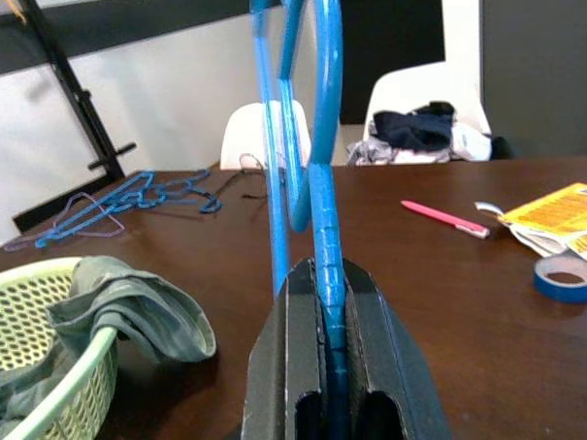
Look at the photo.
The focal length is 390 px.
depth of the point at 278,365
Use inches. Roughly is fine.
3 inches
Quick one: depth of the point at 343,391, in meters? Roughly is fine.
0.08 meters
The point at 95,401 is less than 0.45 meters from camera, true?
Yes
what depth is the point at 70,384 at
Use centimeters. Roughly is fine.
25 centimeters
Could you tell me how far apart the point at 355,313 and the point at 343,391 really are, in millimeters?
15 millimeters
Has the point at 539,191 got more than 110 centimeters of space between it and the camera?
No
